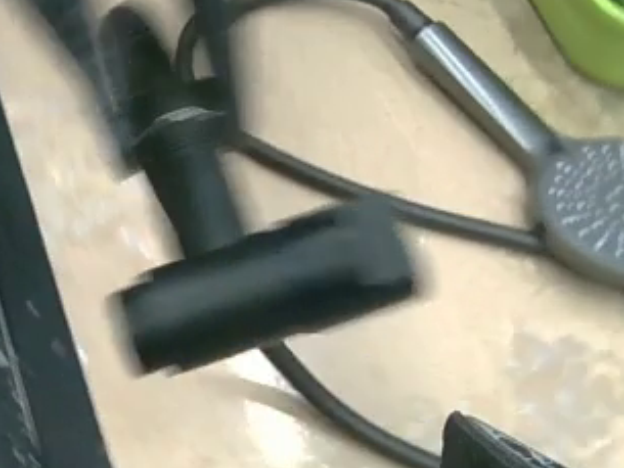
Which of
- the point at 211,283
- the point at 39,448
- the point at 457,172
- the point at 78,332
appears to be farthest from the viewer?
the point at 457,172

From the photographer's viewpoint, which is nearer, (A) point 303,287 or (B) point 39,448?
(A) point 303,287

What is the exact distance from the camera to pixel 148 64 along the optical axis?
0.20 metres

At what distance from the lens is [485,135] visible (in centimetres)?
60.2

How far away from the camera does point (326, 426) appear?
0.47 meters

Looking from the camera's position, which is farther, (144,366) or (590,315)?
(590,315)

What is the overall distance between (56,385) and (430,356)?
23.1cm

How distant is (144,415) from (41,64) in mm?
288

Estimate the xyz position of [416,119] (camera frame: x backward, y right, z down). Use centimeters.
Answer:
(-60.5, 7.3, -8.0)

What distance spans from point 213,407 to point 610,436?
237mm

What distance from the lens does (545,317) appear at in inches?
20.83

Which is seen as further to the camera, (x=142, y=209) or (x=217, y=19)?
(x=142, y=209)

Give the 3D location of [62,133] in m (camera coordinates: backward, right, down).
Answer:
(-0.567, -0.177, -0.071)

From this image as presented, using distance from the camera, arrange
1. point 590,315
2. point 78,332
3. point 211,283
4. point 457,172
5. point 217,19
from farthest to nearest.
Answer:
1. point 457,172
2. point 590,315
3. point 78,332
4. point 217,19
5. point 211,283

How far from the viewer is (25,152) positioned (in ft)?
1.82

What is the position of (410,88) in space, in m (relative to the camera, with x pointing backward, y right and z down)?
(-0.619, 0.069, -0.104)

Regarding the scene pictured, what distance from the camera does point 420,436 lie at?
0.48m

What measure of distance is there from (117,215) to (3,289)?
0.297 ft

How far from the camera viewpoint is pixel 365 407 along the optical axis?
0.48m

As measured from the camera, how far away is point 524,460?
118 millimetres

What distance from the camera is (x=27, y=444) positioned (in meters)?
0.45

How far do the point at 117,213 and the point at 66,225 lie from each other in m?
0.04

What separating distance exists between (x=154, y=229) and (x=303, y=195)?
0.343 feet
